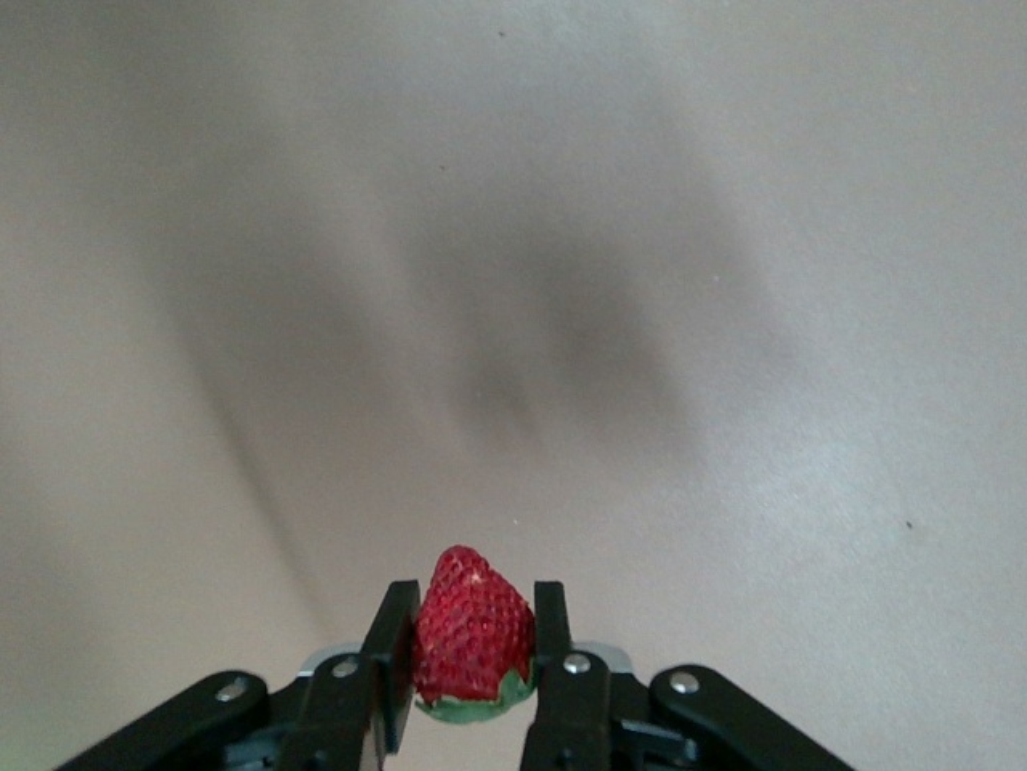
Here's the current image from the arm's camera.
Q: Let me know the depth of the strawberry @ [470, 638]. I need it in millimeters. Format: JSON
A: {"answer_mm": 130}
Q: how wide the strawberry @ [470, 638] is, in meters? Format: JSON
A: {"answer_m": 0.03}
